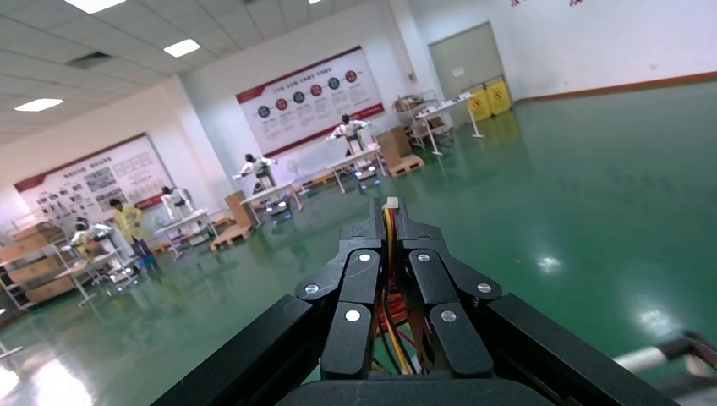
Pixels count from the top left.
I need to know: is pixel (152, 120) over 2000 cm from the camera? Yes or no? No.
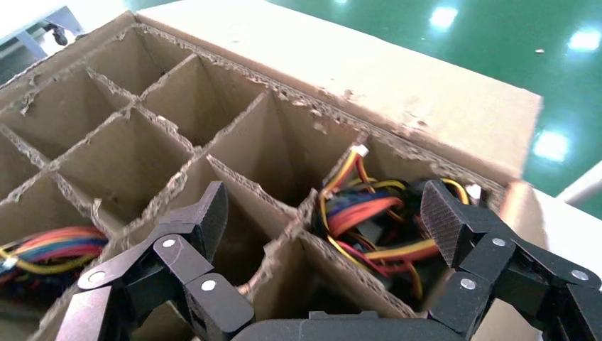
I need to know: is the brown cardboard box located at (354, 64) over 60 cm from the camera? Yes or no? No.
